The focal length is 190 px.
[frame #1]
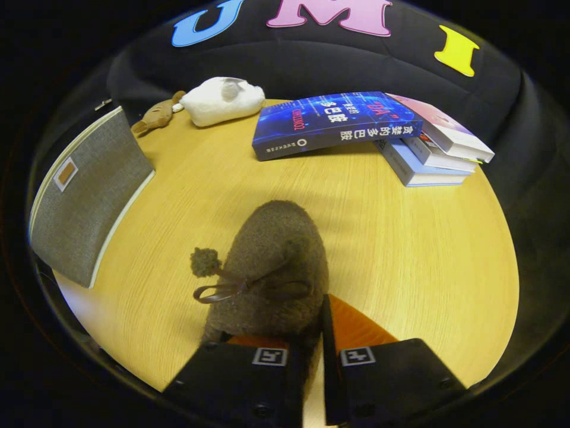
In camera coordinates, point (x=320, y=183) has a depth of 25.7 centimetres.
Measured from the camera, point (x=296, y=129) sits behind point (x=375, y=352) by 20.1 centimetres.
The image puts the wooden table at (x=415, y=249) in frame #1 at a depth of 18.6 centimetres.
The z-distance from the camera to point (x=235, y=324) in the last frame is 9.7 centimetres.
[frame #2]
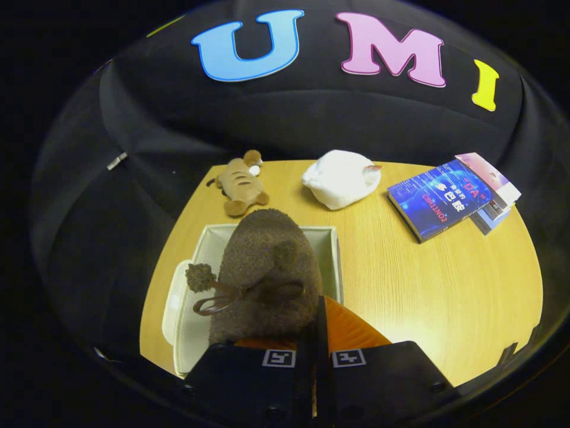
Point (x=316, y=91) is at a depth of 45.8 centimetres.
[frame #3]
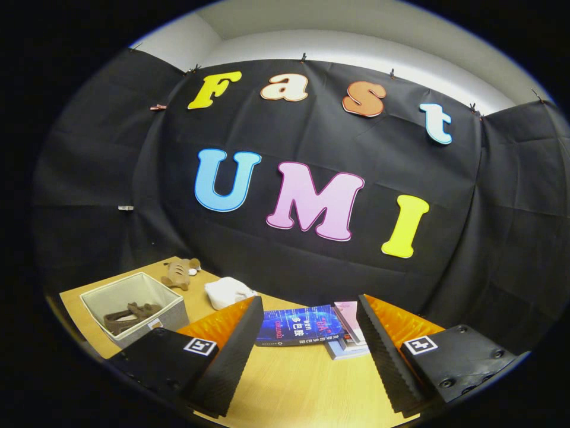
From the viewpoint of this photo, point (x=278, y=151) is 79.7 centimetres away.
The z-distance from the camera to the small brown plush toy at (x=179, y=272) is 69.7 centimetres.
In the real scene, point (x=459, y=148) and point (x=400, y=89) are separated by 44.9 centimetres, point to point.
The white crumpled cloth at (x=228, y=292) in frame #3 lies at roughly 57.7 centimetres from the camera.
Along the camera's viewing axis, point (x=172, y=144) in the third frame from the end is 37.4 centimetres out.
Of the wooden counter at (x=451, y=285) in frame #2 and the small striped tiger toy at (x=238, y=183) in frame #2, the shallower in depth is the wooden counter.
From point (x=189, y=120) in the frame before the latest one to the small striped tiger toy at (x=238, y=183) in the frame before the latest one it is 40.0 centimetres.
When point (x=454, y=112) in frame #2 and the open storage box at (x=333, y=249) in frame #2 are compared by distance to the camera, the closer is the open storage box at (x=333, y=249) in frame #2.
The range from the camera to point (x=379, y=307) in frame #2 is 28.9 centimetres.
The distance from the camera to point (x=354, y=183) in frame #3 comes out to 74.3 centimetres.
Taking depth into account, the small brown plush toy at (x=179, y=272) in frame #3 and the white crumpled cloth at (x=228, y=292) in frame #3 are 28.4 centimetres apart.
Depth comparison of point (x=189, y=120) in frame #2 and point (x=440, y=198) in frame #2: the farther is point (x=189, y=120) in frame #2.
